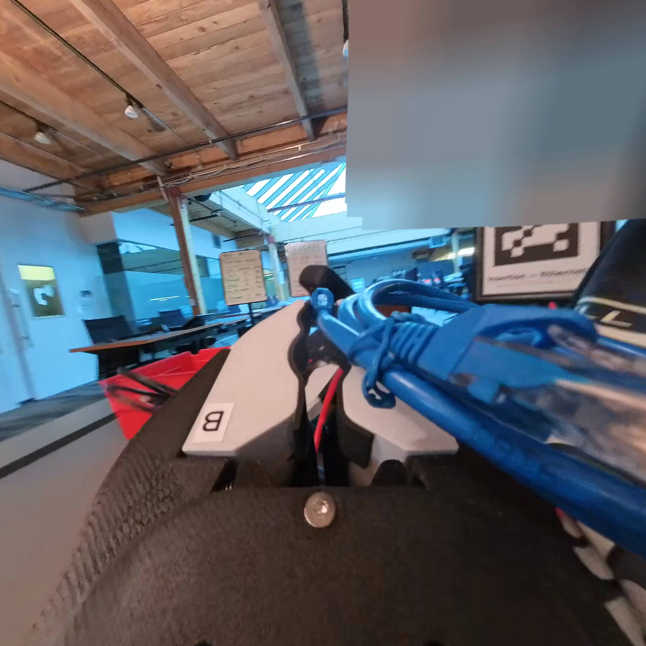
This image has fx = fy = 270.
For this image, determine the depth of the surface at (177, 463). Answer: 6.0 cm.
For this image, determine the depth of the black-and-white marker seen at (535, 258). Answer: 59.3 cm.
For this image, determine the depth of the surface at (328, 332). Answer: 10.0 cm.
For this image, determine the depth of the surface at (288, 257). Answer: 160.8 cm.
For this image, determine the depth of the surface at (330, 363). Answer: 28.7 cm.
